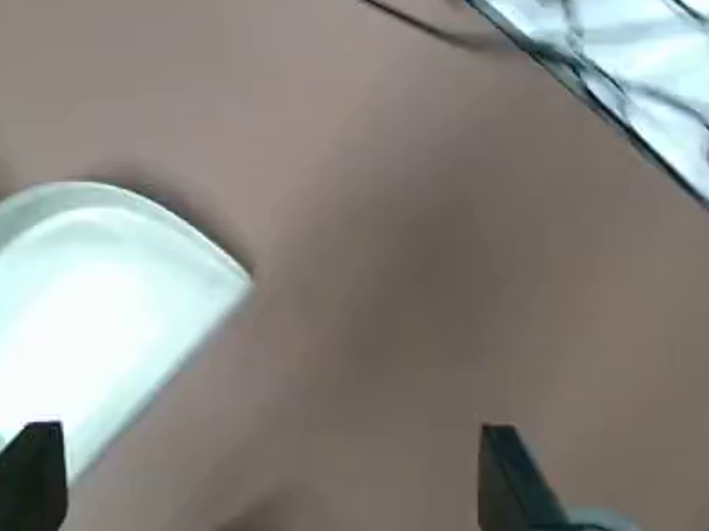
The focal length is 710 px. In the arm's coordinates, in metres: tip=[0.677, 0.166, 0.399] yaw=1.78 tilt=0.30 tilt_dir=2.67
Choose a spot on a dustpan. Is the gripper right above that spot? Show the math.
Dustpan: pixel (59, 326)
Spot straight below the gripper: (215, 324)
Error right in the picture ≈ -0.117 m
Error up in the picture ≈ -0.001 m
Picture right, in the arm's axes = (cos(yaw), sin(yaw)) = (cos(1.78), sin(1.78)) = (-0.208, 0.978)
Picture up, in the arm's axes = (-sin(yaw), cos(yaw)) = (-0.978, -0.208)
Move = error right × picture right + error up × picture up = -0.117 × (-0.208, 0.978) + (-0.001) × (-0.978, -0.208) = (0.025, -0.114) m
New position = tip + move = (0.677, 0.166) + (0.025, -0.114) = (0.702, 0.052) m
Distance to move = √(0.025² + (-0.114)²) = 0.117 m
Lined up (within 0.02 m)? 0.117 ≥ 0.02, so no
